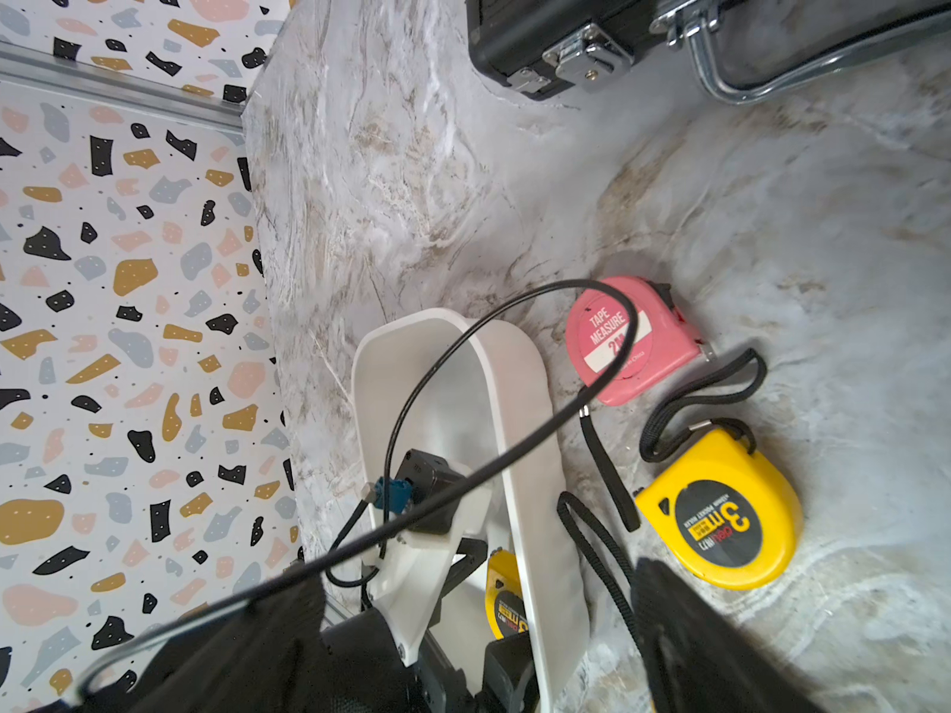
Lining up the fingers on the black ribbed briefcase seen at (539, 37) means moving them 3 cm right and 13 cm up.
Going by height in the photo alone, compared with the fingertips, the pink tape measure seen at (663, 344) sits higher.
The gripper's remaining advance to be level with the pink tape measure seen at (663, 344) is 11 cm.
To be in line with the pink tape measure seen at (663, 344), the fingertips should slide 9 cm right.
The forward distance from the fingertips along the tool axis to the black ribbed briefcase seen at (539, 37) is 16 cm.
